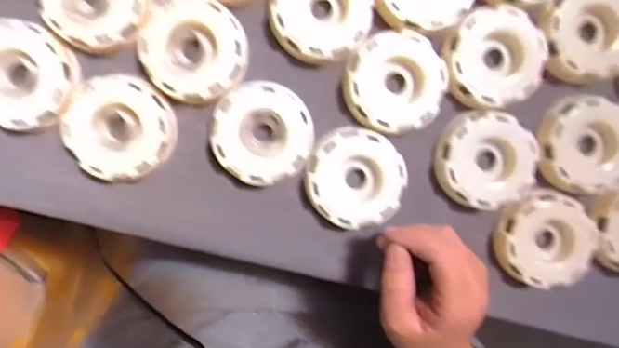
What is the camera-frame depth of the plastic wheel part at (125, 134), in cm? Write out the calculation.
Edges: (59, 128), (177, 127)
Physical size across the view ≈ 7.8 cm
Size in pixels = √((177 − 59)² + (128 − 127)²) = 118 px
Focal length ≈ 530 px
Depth = focal length × physical size / size in pixels = 530 × 7.8 / 118 = 35.0 cm
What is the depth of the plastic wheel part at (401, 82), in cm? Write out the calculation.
Edges: (341, 82), (448, 82)
Physical size across the view ≈ 7.1 cm
Size in pixels = 448 − 341 = 107 px
Depth = focal length × physical size / size in pixels = 530 × 7.1 / 107 = 35.2 cm
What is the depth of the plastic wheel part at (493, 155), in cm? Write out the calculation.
Edges: (433, 157), (539, 157)
Physical size across the view ≈ 7.3 cm
Size in pixels = 539 − 433 = 106 px
Depth = focal length × physical size / size in pixels = 530 × 7.3 / 106 = 36.5 cm
